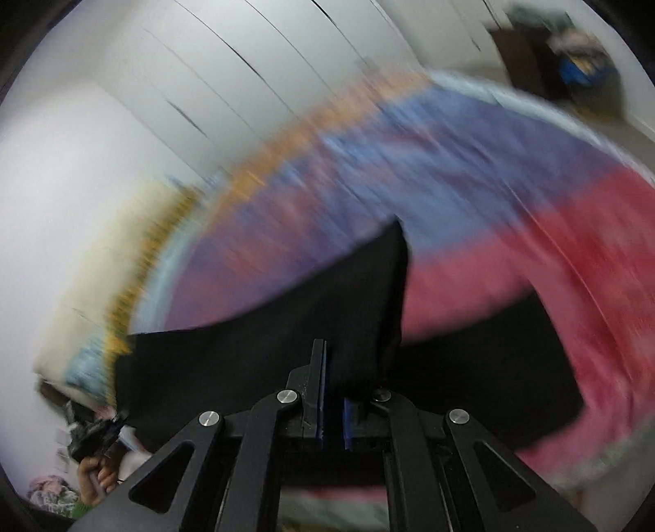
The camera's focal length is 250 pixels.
(1) How far back from the lens is the bed at column 471, row 172? No need to be exact.
Solution: I'd say 11 in.
(2) Is point column 118, row 221 less than 86 in out from the lens?
Solution: yes
(3) quick check: point column 490, row 158 or point column 390, row 134 closer to cam?
Solution: Point column 490, row 158 is closest.
(4) At what distance from the camera does point column 204, row 154 appear? No need to be exact.
Solution: 82 in.
(5) What's the distance to point column 491, row 120 from the camera position? No need to be exact.
Solution: 12 in or so.
(6) Let me know the depth of point column 141, row 277. No need to be exact.
Solution: 46 in, roughly.
(7) Need depth of point column 471, row 428 from the camera. No need to be exact.
Solution: Roughly 2 in.
